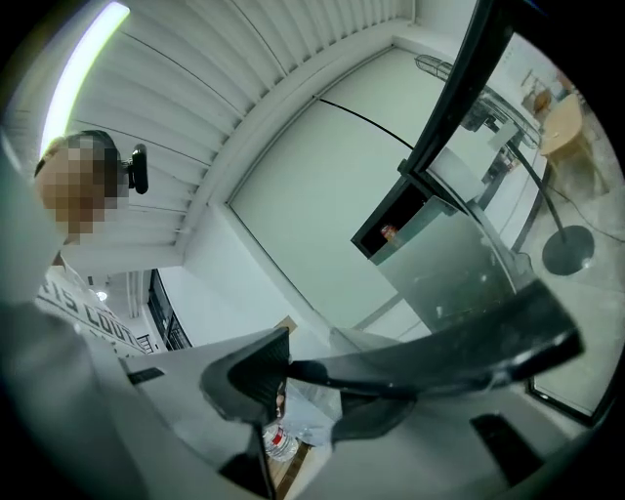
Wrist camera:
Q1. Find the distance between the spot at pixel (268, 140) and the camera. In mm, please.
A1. 1403

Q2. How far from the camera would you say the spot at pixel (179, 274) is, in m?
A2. 1.838

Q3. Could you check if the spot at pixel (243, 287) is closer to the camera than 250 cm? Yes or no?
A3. yes

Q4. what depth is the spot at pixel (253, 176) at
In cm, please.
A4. 151.8

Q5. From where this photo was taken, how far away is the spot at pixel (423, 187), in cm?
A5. 25.4

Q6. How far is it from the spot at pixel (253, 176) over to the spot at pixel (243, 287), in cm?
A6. 123.2

